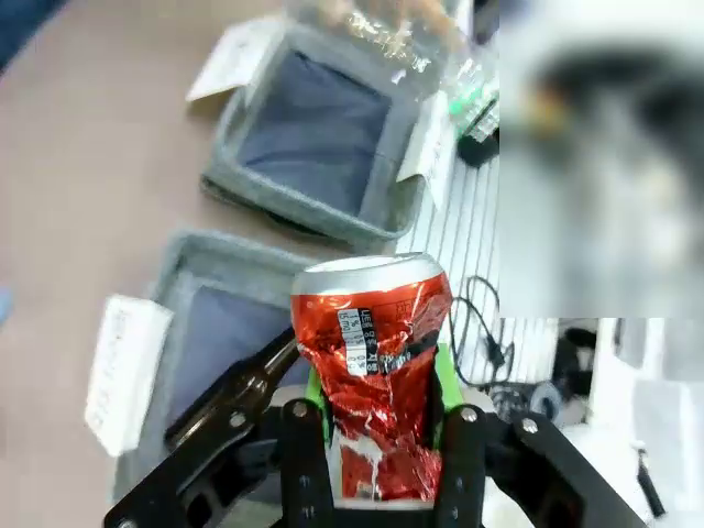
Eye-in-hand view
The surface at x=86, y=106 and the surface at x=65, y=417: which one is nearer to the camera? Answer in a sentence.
Checking the surface at x=86, y=106 against the surface at x=65, y=417, the one with less depth is the surface at x=65, y=417.
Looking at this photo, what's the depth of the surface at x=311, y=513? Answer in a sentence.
By my estimate, the surface at x=311, y=513 is 77 mm from the camera.
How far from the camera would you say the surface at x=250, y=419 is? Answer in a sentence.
From the lens, the surface at x=250, y=419 is about 107 mm away.
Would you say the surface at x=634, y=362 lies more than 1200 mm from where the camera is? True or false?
false
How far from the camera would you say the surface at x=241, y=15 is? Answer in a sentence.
The surface at x=241, y=15 appears at a camera distance of 480 mm.
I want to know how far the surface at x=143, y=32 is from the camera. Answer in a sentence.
The surface at x=143, y=32 appears at a camera distance of 417 mm.
